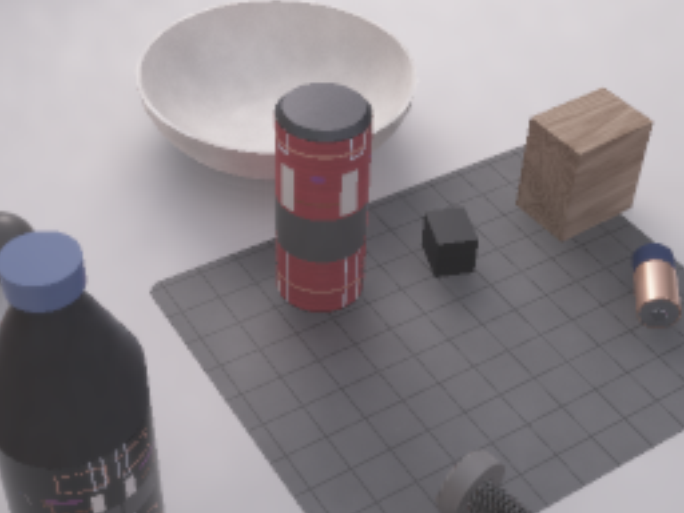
Question: How distant is the can located at x=321, y=196 from the bottle located at x=73, y=439? Roughly is fine. Tell me briefly.
Answer: ~23 cm

Question: Is the separation between the can located at x=321, y=196 and the camera under 30 cm?
Answer: no

Question: What is the depth value of the bottle located at x=73, y=439? Roughly is fine. Tell me briefly.
Answer: I'd say 44 cm.

Question: Distance of the block located at x=583, y=164 relative to the point at x=30, y=466? Roughly is fine. Tell me briefly.
Answer: approx 39 cm

Question: From the camera, how far is the block located at x=583, y=164? Roughly is fine. Tell me briefly.
Answer: 70 cm.

Question: How far does the point at x=332, y=126 sit from the point at x=297, y=276? Roughly is fine. Tell me briefly.
Answer: About 11 cm, straight-line.

Question: How far away does the point at x=180, y=511 sit from the point where this was shot? Roughly is fine. Tell me briefly.
Answer: The depth is 58 cm.

